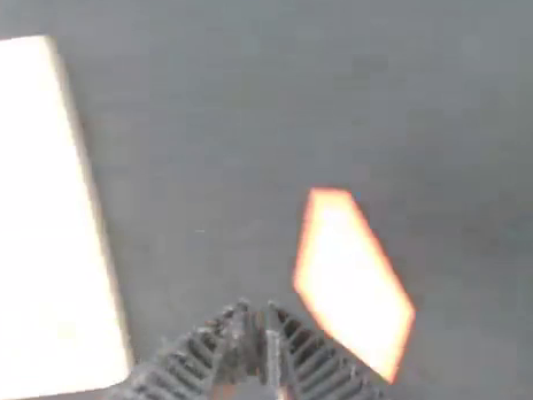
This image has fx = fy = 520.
the orange parallelogram real-world length: 0.069 metres
the orange parallelogram aperture needed: 0.034 metres
lens-to-orange parallelogram distance: 0.191 metres
